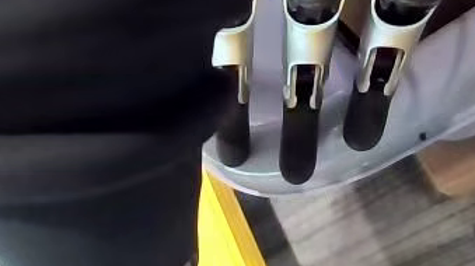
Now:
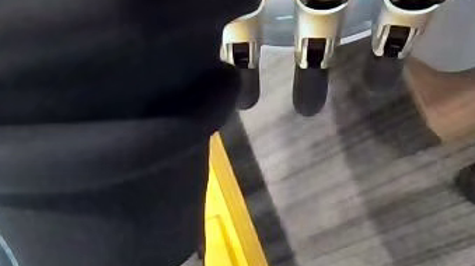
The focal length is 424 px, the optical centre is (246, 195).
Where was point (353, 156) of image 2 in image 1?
[372, 212]
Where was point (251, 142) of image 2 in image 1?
[273, 203]
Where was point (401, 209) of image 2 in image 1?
[425, 263]
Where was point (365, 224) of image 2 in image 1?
out of view
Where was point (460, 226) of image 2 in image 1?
out of view
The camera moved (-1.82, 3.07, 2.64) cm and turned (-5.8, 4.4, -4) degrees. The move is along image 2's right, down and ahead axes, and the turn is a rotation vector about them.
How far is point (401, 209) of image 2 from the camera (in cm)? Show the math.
Match in image 1: (425, 263)
Lens distortion: small
Corrected for the turn = (425, 263) rotated by (5.8, -4.4, 4) degrees = (382, 229)
Shift in y = 229 - 209 = 20 px
Pixels from centre = 229 - 195 = 34 px
Depth = (focal length * move down - pixels from centre * move ahead) / shift = (424 * 3.07 - 34 * 2.64) / 20 = (1301.68 - 89.76) / 20 = 1211.92 / 20 = 60.6 cm
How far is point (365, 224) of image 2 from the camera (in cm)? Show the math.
Match in image 1: out of view, so can't triangulate
Estimated depth: about 62.0 cm
